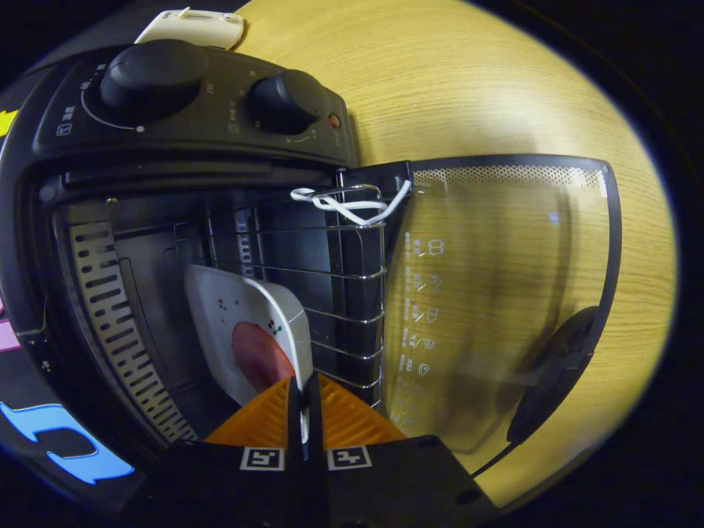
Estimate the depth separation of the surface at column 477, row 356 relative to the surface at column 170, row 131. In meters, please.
Roughly 0.096 metres farther from the camera.
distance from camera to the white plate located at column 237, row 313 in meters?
It's about 0.155 metres away.
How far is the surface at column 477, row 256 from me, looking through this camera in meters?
It's about 0.147 metres away.
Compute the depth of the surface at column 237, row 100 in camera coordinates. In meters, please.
It's roughly 0.077 metres from the lens.
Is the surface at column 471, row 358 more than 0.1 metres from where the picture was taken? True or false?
True.
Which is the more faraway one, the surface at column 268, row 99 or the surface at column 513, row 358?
the surface at column 513, row 358
